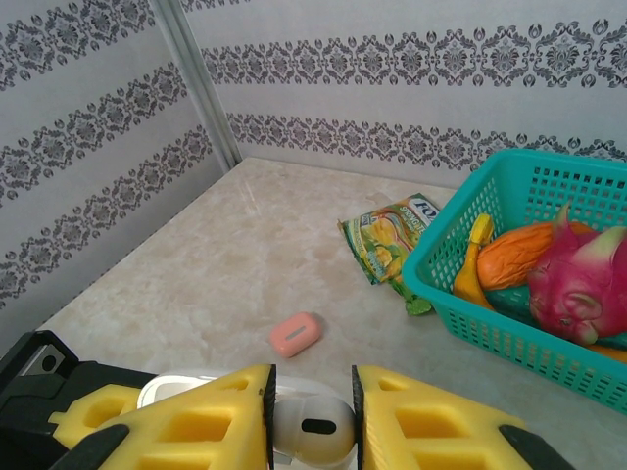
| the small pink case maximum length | 0.060 meters |
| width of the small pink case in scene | 0.040 meters |
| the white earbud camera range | 0.082 meters |
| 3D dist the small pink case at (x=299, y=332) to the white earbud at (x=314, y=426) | 0.381 meters |
